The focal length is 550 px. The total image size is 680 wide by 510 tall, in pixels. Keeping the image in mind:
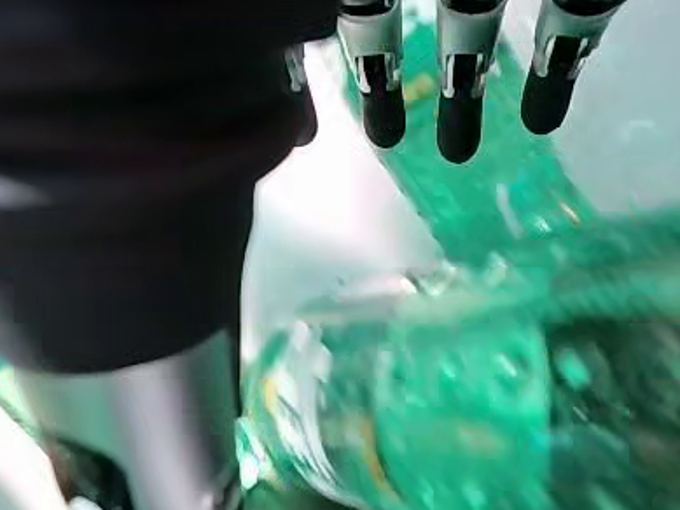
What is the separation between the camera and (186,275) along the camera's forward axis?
0.201ft

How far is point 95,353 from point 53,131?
0.026 m

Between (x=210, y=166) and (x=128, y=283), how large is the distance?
1.5cm

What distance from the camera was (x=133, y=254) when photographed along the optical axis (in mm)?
57

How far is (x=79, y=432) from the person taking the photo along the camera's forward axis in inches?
2.68

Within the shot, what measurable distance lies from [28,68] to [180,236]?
0.065 ft

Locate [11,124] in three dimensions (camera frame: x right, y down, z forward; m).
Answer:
(-0.027, -0.011, 0.048)

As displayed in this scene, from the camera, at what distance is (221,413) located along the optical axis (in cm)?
7.3

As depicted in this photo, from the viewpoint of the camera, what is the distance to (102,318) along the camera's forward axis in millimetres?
61

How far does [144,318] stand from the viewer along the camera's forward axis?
6.2 centimetres

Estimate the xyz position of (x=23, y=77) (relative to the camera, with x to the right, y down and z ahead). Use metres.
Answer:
(-0.025, -0.014, 0.046)

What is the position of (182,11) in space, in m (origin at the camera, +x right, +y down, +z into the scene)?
(-0.013, -0.020, 0.047)

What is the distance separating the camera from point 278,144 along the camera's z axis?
0.061m

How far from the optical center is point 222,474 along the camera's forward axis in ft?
0.251

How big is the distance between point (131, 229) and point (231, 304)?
0.057 feet

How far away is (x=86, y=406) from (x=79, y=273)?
0.019 meters

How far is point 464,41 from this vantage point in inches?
5.54
